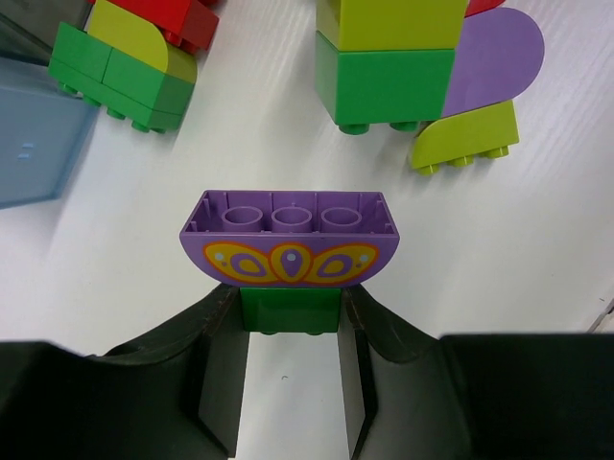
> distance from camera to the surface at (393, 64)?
Approx. 4.3 inches
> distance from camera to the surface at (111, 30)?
Approx. 7.3 inches
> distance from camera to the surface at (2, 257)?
Approx. 10.4 inches
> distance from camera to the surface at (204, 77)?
Approx. 8.4 inches
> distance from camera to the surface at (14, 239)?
Approx. 10.2 inches
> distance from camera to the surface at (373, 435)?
Approx. 2.8 inches
